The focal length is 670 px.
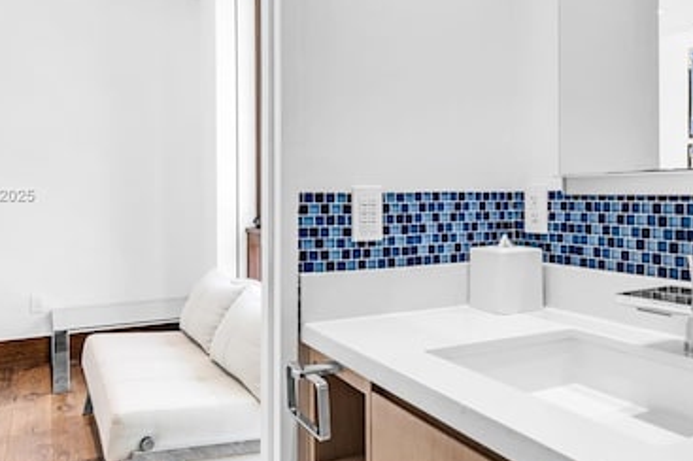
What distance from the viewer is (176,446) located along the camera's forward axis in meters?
2.16

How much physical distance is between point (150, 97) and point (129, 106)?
139mm

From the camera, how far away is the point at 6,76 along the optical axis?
403cm

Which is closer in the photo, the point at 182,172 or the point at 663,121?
the point at 663,121

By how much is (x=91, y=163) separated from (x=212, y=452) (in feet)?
8.48

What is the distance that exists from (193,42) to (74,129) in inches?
36.4

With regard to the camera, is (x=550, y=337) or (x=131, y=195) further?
(x=131, y=195)

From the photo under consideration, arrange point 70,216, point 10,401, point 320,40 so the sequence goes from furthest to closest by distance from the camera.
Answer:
point 70,216 > point 10,401 > point 320,40

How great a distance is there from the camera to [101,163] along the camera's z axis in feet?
14.0

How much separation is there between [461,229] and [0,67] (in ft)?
11.6

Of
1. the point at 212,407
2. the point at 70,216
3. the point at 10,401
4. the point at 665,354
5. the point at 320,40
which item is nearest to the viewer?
the point at 665,354

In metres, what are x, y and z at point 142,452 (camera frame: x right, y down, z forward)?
(-0.62, 0.67, 2.14)

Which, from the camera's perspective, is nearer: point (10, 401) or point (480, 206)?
point (480, 206)

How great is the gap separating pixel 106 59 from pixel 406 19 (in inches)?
131

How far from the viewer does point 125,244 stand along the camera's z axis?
14.2ft

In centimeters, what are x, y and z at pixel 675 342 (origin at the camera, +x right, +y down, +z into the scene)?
(55, 19, 109)

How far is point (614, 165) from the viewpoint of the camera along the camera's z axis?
1.27 meters

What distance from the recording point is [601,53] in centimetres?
130

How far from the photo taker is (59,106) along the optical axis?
4149 mm

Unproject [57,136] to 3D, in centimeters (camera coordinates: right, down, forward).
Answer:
(-173, -57, 416)

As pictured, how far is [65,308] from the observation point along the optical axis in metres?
4.09

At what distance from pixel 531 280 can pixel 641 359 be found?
34cm

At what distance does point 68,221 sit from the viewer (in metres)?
4.20
